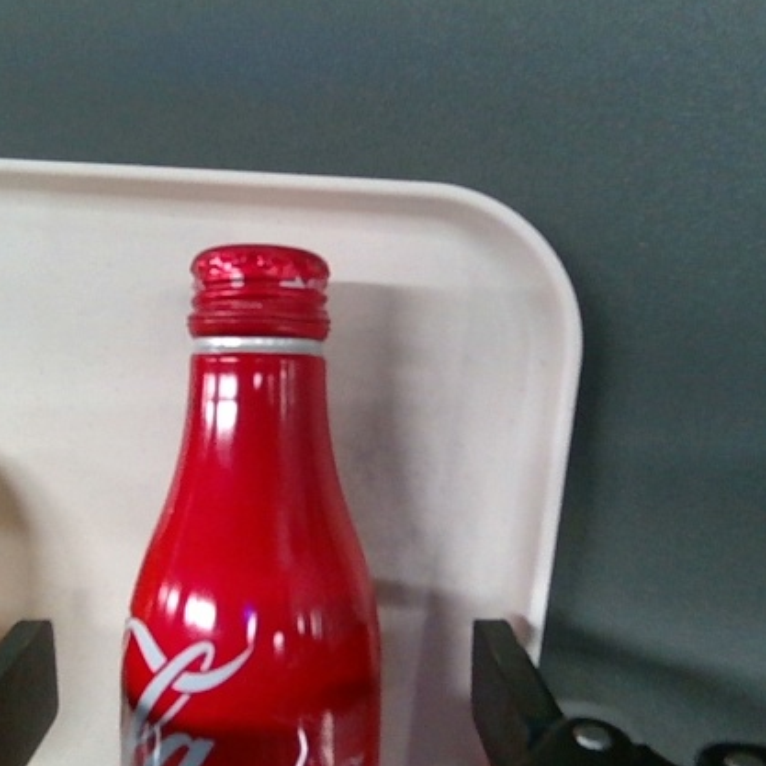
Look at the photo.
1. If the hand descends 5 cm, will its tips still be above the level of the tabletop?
nope
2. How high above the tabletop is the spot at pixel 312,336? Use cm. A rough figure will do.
3 cm
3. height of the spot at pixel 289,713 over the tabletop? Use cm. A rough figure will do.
5 cm
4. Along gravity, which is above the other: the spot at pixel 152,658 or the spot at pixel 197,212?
the spot at pixel 152,658
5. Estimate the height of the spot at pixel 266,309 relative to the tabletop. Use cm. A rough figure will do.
4 cm
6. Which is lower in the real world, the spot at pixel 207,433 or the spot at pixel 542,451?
the spot at pixel 542,451
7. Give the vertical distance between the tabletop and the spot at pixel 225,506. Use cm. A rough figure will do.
4 cm
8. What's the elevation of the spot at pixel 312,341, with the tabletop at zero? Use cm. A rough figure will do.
3 cm
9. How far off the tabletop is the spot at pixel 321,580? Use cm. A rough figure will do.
4 cm
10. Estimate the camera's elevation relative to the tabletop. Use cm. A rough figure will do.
17 cm
